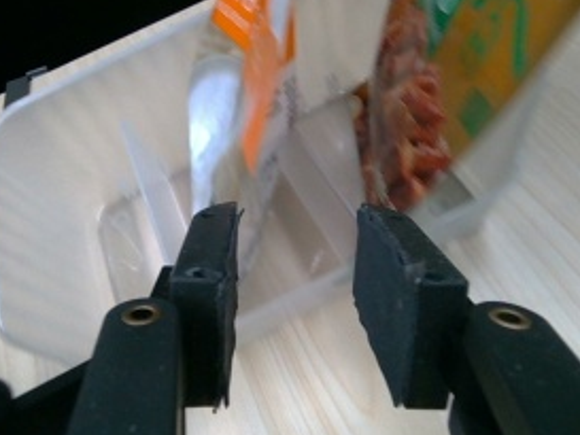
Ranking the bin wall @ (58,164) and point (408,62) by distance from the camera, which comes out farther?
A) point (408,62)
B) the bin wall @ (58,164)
B)
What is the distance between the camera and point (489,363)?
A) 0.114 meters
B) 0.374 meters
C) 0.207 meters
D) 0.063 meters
D)
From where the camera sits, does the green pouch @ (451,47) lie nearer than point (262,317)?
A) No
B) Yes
B)
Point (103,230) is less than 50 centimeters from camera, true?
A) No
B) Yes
B)
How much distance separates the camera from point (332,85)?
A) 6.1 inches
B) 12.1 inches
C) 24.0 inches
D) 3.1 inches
B)
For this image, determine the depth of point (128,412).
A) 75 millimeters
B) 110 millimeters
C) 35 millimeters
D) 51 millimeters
D)
